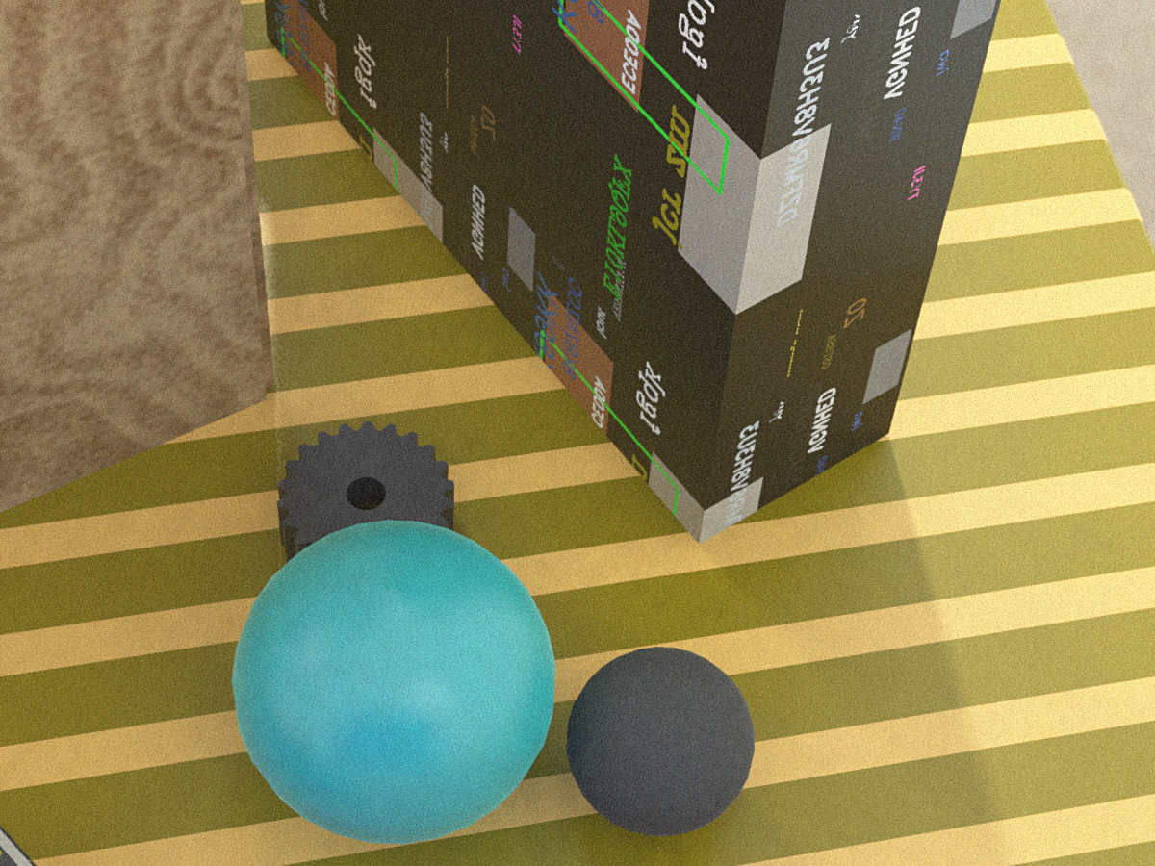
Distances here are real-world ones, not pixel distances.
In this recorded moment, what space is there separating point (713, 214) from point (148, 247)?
12.4 centimetres

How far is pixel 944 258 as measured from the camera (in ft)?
2.071

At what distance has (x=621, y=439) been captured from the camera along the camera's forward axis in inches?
23.09

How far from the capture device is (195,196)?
1.726ft

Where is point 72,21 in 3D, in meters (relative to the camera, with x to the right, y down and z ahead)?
(-0.095, -0.078, 0.470)

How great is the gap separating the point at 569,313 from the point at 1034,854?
0.529 feet

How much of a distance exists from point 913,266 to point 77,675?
20.5cm

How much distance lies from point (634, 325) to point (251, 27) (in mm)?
176

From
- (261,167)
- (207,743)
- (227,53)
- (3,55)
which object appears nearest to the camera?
(3,55)

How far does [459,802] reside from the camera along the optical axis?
1.622 ft

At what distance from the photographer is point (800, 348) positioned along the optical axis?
1.756ft

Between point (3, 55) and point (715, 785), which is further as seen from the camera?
point (715, 785)

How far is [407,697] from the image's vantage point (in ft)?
1.580

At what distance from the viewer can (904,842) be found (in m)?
0.536

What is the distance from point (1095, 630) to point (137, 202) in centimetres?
23.6

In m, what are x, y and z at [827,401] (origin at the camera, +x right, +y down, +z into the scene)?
(0.057, -0.007, 0.563)

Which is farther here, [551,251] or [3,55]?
[551,251]

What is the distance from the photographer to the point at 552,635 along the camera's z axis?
22.11 inches

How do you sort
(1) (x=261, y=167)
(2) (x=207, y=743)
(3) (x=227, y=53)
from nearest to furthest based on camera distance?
(3) (x=227, y=53) → (2) (x=207, y=743) → (1) (x=261, y=167)

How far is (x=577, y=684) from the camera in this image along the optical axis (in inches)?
21.83

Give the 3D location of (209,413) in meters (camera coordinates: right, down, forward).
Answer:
(-0.087, -0.005, 0.588)

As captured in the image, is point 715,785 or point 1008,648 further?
point 1008,648

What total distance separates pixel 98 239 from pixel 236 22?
0.057 meters
